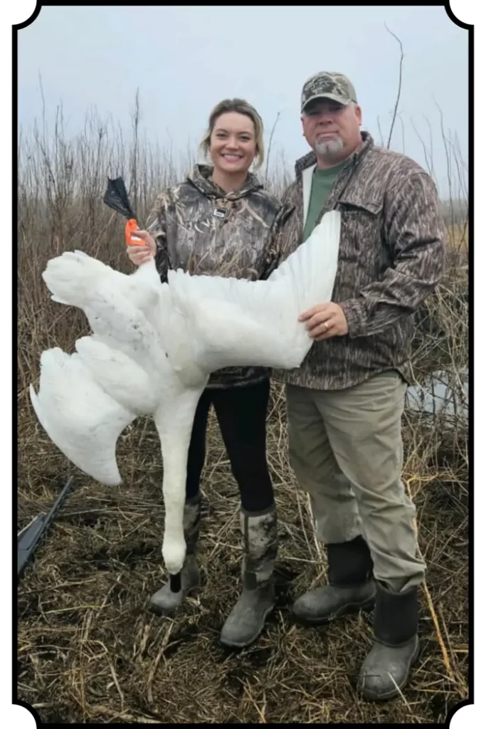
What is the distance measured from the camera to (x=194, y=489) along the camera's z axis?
8.43ft

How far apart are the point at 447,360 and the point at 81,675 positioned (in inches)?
108

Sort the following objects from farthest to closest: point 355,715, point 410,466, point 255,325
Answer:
point 410,466, point 355,715, point 255,325

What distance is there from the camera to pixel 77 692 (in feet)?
7.50

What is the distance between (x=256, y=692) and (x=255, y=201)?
190cm

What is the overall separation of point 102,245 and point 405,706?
3.34m

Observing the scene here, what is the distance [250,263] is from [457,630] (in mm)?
1822

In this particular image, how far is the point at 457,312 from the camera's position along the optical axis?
11.9 feet

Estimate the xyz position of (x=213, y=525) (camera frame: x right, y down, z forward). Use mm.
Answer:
(-168, 926, 3357)

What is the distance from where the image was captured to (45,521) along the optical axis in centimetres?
329

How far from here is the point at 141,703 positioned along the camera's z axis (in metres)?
2.26

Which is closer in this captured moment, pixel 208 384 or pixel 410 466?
pixel 208 384

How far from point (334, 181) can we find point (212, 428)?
243 cm

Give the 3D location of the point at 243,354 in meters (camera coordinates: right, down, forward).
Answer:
(0.00, -0.03, 1.85)

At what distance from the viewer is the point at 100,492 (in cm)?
367

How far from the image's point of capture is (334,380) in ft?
6.97

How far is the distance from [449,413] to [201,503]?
1.70 metres

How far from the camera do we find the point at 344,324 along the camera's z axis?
1.91 m

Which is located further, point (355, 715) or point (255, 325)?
point (355, 715)

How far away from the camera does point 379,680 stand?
220cm

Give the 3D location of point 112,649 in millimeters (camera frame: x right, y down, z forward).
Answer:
(-560, 1220, 2500)

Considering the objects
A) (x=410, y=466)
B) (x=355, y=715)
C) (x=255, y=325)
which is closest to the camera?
(x=255, y=325)

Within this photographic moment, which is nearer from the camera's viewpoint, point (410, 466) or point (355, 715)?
point (355, 715)
